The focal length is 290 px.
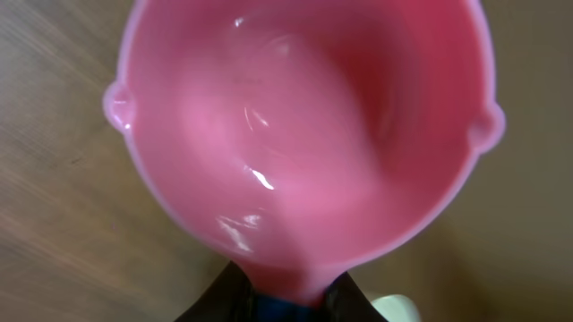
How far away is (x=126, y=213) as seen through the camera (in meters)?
0.22

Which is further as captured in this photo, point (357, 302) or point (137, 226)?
point (137, 226)

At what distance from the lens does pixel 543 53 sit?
0.950ft

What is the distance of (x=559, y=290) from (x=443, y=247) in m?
0.29

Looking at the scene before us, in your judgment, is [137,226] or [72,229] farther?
[137,226]

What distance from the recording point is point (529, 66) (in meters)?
0.31

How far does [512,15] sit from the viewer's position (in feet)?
0.91

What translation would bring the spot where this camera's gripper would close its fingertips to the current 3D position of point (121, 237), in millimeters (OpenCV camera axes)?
(-127, 24, 127)

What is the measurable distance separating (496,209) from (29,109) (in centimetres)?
65.2

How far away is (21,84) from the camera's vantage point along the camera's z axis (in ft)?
0.61

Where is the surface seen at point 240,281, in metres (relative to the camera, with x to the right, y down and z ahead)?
(-0.012, 0.030, 0.073)

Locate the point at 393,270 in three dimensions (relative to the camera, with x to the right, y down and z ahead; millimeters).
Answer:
(168, 173, 460)

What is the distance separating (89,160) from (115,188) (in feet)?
0.09

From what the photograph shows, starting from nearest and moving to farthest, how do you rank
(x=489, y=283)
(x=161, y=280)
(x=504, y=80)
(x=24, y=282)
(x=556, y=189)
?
(x=24, y=282) < (x=161, y=280) < (x=504, y=80) < (x=556, y=189) < (x=489, y=283)

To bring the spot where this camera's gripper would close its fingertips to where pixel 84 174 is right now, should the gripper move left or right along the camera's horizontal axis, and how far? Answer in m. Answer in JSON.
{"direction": "left", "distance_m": 0.145}

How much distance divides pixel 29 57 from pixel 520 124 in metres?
0.50

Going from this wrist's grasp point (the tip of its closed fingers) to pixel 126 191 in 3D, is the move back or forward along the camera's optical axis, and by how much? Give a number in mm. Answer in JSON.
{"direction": "forward", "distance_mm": 128}

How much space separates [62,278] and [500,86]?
465mm

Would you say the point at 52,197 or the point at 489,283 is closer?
the point at 52,197

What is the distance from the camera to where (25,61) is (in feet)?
0.61

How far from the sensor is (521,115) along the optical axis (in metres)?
0.35

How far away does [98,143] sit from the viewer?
0.21m

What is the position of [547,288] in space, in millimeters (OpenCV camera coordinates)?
(575, 280, 638)

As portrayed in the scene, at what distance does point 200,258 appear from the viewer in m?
0.26

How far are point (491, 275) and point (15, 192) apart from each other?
0.91 meters

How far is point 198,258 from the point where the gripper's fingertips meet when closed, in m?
0.19

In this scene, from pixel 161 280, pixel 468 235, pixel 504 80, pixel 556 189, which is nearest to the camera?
pixel 161 280
